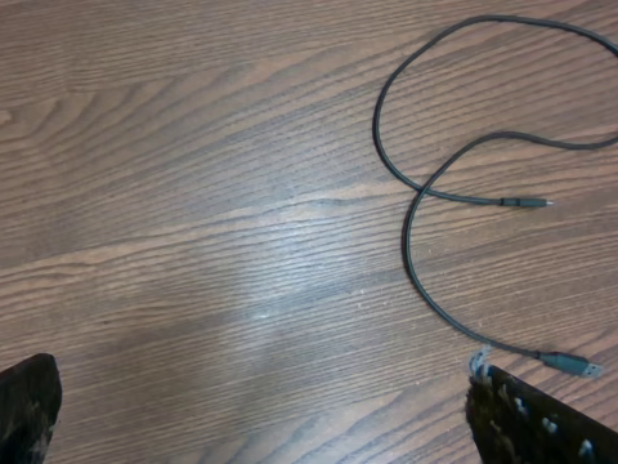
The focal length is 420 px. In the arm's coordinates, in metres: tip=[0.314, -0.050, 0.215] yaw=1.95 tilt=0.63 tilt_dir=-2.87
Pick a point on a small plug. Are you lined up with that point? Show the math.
Small plug: pixel (573, 365)
Where the gripper would land if it went straight down: (245, 329)
Gap right in the image ≈ 0.256 m
Gap up in the image ≈ -0.028 m
Image right, in the arm's axes = (cos(yaw), sin(yaw)) = (cos(1.95), sin(1.95)) = (-0.370, 0.929)
Image up, in the arm's axes = (-sin(yaw), cos(yaw)) = (-0.929, -0.370)
Move = gap right × image right + gap up × image up = 0.256 × (-0.370, 0.929) + (-0.028) × (-0.929, -0.370) = (-0.069, 0.248) m
Goal = tip + move = (0.314, -0.050) + (-0.069, 0.248) = (0.245, 0.198) m
Length of the move = √((-0.069)² + 0.248²) = 0.257 m
Lined up (within 0.02 m)? 0.257 ≥ 0.02, so no
